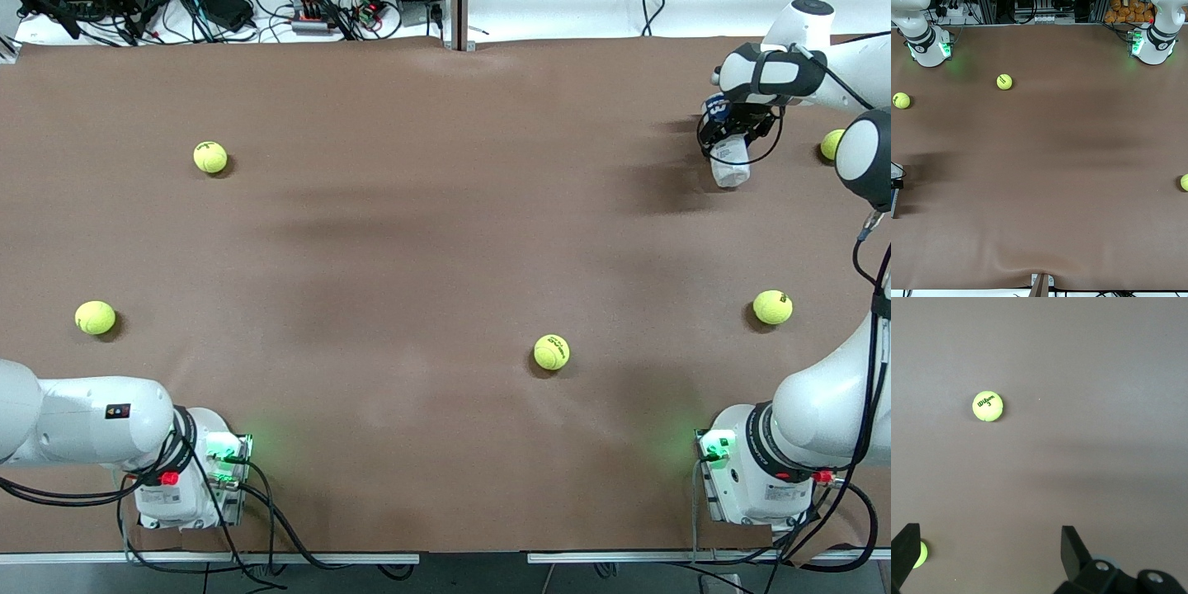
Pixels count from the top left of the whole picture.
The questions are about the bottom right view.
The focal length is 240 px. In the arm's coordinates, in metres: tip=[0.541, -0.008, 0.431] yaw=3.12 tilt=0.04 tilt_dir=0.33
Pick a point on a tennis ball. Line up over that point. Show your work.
Tennis ball: pixel (988, 406)
Spot straight below the gripper: (1009, 455)
Offset right in the image ≈ -0.042 m
Offset up in the image ≈ 0.117 m
Image right, in the arm's axes = (cos(yaw), sin(yaw)) = (cos(3.12), sin(3.12)) = (-1.000, 0.022)
Image up, in the arm's axes = (-sin(yaw), cos(yaw)) = (-0.022, -1.000)
Move = offset right · image right + offset up · image up = -0.042 · (-1.000, 0.022) + 0.117 · (-0.022, -1.000) = (0.039, -0.118) m
New position = tip + move = (0.541, -0.008) + (0.039, -0.118) = (0.580, -0.126) m
Distance to move = √(0.039² + (-0.118)²) = 0.124 m
Lined up to begin with (within 0.02 m)? 0.124 ≥ 0.02, so no
